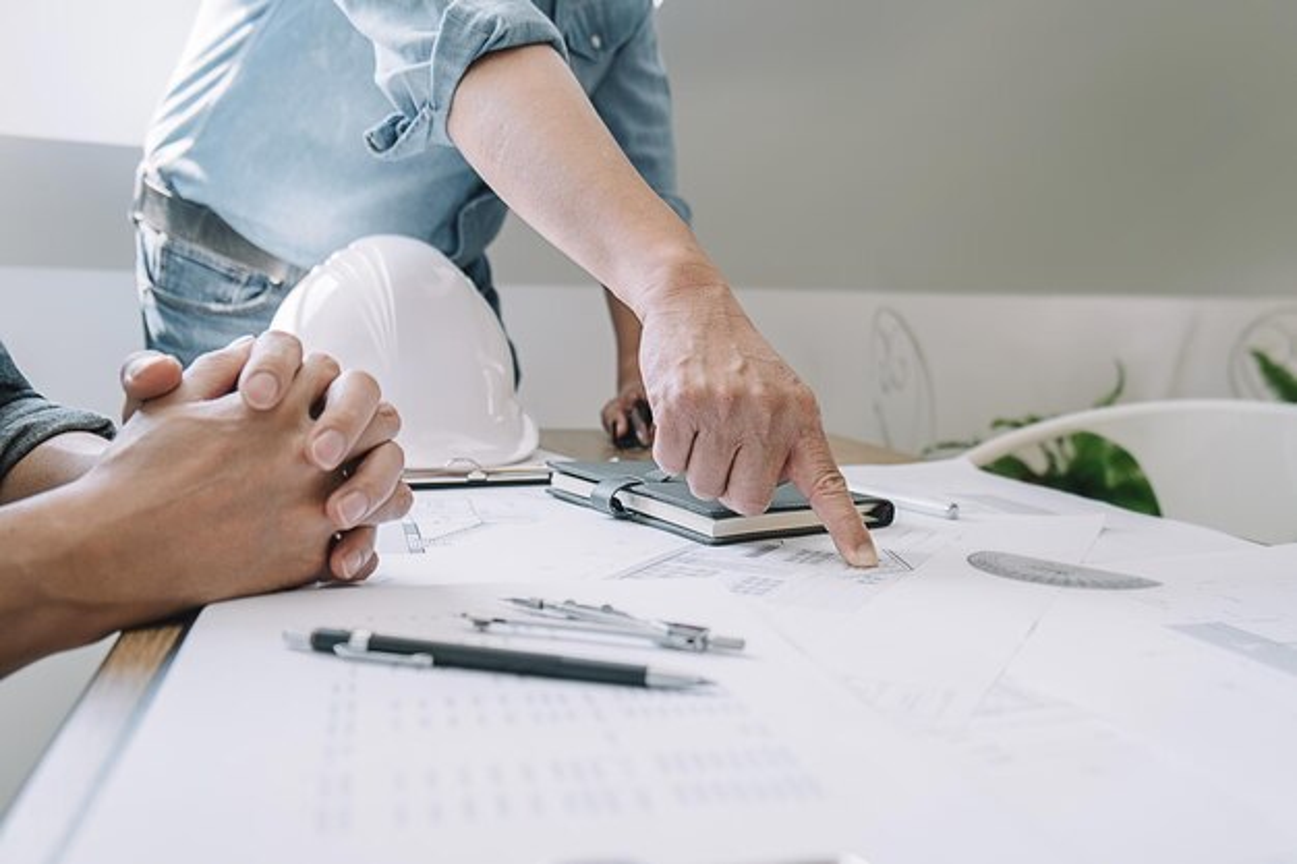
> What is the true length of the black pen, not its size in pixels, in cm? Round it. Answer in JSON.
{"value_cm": 15}
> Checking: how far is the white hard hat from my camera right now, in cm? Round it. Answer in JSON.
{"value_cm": 114}
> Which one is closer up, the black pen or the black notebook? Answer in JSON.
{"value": "black pen"}
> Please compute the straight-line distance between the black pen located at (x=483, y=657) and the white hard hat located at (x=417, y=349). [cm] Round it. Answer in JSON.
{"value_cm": 52}
